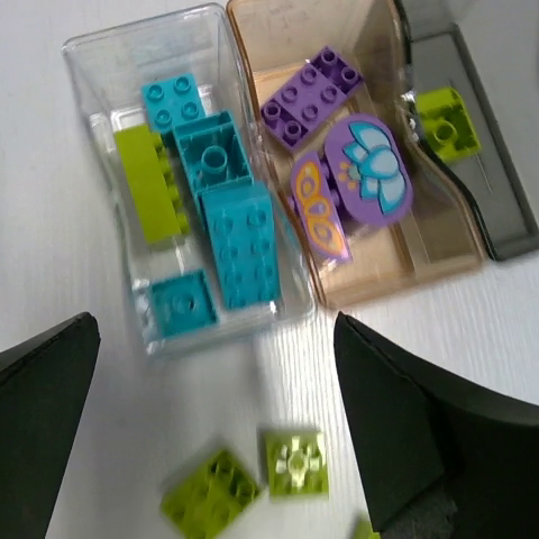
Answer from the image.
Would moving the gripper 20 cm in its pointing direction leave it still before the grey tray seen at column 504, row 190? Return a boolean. false
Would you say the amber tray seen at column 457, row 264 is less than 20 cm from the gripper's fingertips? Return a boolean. true
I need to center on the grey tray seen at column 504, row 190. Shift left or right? right
